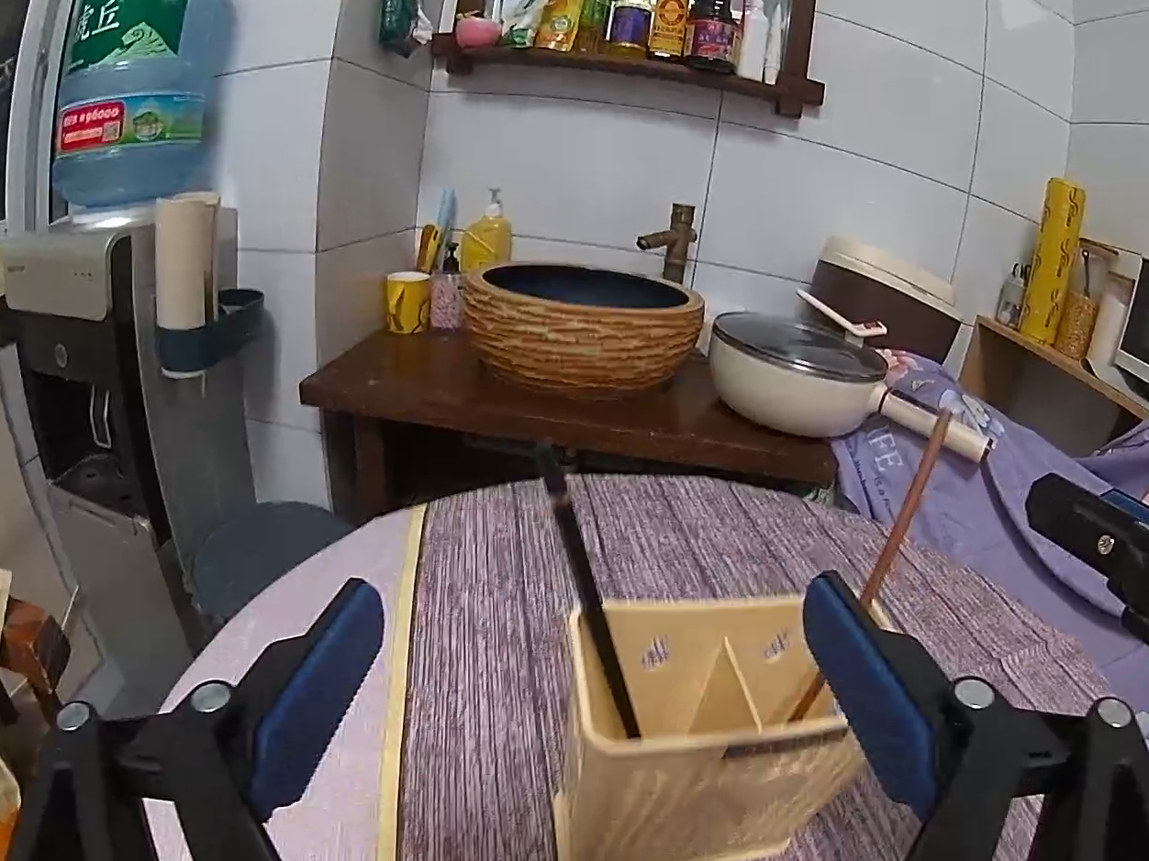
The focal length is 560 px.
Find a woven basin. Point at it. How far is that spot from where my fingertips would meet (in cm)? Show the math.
Where the fingertips would meet: pixel (593, 569), depth ≈ 13.1 cm
Woven basin: pixel (557, 329), depth ≈ 73.1 cm
Ahead = object depth − fingertip depth = 73.1 − 13.1 = 60.0 cm
Right of the fingertips ≈ -4.9 cm
Down from the fingertips ≈ -15.7 cm
Total distance = √(ahead² + right² + down²) = √(60.0² + (-4.9)² + (-15.7)²) = 62.2 cm
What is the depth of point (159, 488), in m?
0.638
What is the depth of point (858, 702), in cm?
8.2
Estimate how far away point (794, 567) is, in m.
0.502
